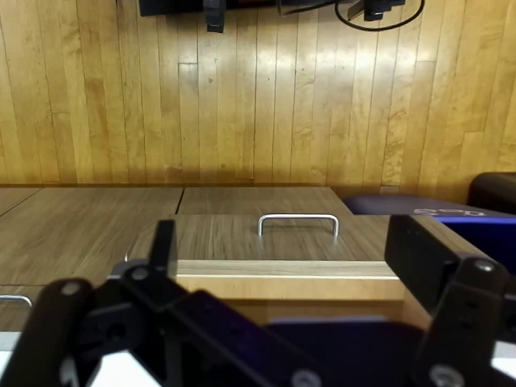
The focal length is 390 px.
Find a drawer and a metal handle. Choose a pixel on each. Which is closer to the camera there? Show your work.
Drawer: pixel (244, 200), depth ~ 107.0 cm
Metal handle: pixel (265, 216), depth ~ 52.1 cm
Depths: 52.1 < 107.0
Answer: metal handle
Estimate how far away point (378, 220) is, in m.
0.575
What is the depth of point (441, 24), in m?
1.120
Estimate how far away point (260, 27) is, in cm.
113.9
